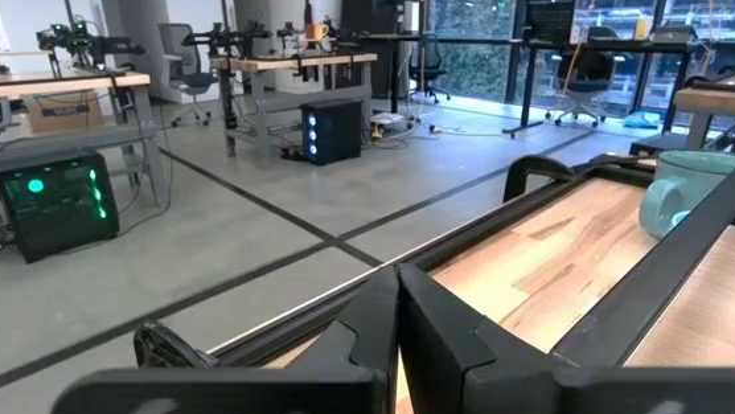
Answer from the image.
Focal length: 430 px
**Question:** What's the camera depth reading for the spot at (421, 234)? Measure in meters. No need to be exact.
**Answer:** The spot at (421, 234) is at a depth of 2.4 m.

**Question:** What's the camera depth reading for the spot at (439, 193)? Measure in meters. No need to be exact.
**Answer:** The spot at (439, 193) is at a depth of 3.0 m.

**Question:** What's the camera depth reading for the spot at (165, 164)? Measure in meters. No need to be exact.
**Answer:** The spot at (165, 164) is at a depth of 3.6 m.

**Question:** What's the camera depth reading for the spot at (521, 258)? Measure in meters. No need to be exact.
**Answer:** The spot at (521, 258) is at a depth of 0.5 m.

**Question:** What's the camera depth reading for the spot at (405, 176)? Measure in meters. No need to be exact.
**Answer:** The spot at (405, 176) is at a depth of 3.3 m.

